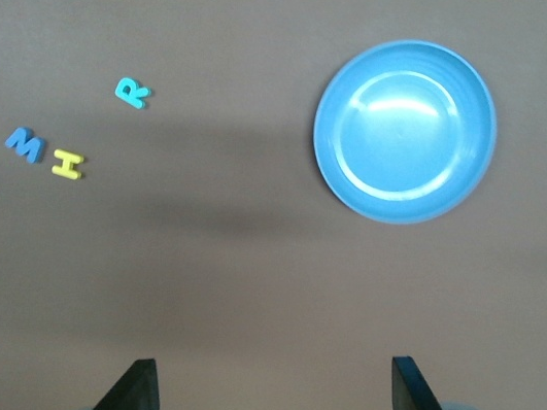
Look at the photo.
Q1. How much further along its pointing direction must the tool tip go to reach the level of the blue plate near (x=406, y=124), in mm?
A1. 298

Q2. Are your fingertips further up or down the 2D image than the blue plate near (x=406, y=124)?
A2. down

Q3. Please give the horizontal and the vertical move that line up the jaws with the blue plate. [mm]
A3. right: 130, then up: 131

